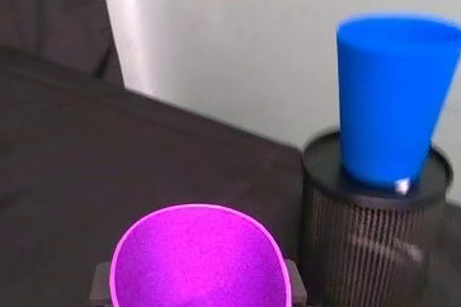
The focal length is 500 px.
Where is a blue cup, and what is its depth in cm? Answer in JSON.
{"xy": [398, 58], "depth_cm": 23.6}
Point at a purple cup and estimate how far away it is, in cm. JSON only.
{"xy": [198, 277], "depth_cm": 17.2}
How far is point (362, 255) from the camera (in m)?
0.282
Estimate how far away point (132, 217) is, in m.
0.421
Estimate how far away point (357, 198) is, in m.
0.268
